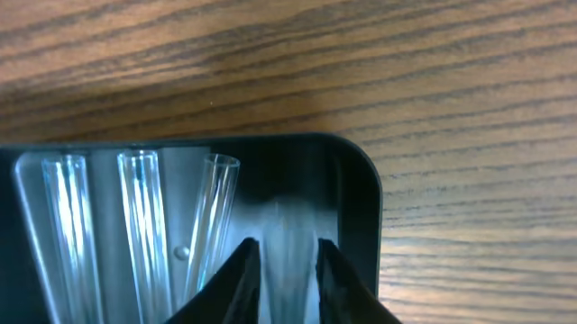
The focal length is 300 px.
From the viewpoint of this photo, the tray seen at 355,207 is 14.1 centimeters away.
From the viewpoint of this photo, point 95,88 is 14.1 centimeters away.
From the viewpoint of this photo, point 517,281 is 14.9 centimeters away.
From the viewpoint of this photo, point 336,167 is 13.8 centimeters away.
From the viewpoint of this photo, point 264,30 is 13.1 centimeters away.
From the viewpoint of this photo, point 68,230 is 15.2 centimeters away.
